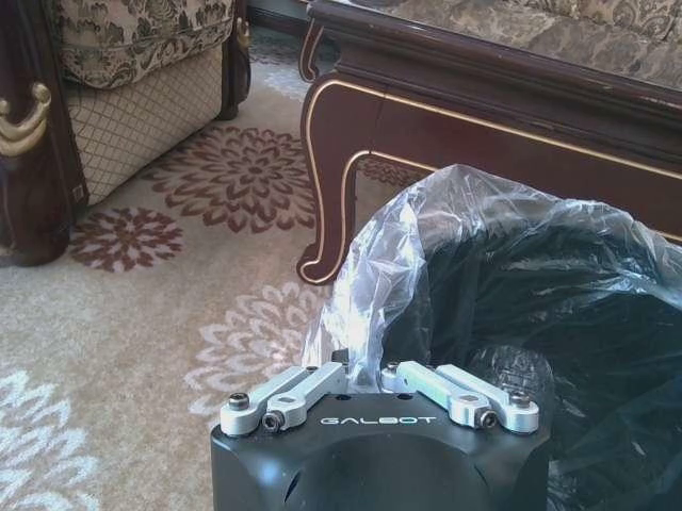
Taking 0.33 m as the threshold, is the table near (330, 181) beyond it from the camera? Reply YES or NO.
YES
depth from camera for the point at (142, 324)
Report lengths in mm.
713 mm
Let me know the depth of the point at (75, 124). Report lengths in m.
0.741 m
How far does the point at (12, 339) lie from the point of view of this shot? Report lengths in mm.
644 mm
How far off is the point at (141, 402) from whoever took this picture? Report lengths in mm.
607 mm
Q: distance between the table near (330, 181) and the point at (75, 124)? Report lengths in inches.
18.5 in
